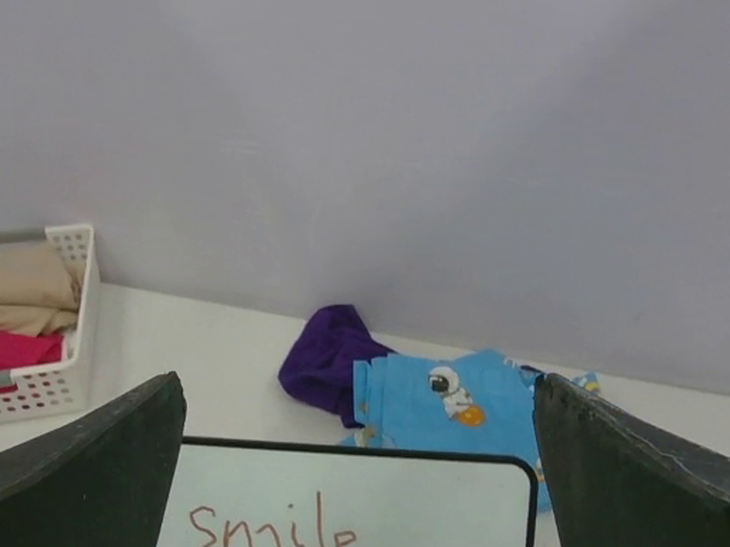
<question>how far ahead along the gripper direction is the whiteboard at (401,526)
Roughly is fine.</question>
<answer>Approx. 0.07 metres.</answer>
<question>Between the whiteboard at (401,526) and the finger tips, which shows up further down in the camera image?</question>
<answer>The whiteboard at (401,526) is further down in the camera image.</answer>
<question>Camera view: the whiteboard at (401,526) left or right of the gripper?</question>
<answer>Right, no doubt.</answer>
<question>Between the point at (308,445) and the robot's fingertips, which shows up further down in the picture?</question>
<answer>The point at (308,445) is further down in the picture.</answer>
